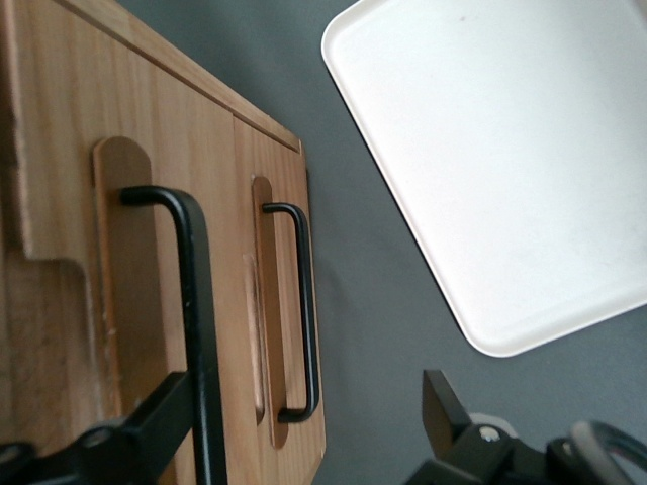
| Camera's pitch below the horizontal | 75 deg |
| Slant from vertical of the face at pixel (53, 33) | 2 deg |
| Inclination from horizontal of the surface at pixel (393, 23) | 0 deg |
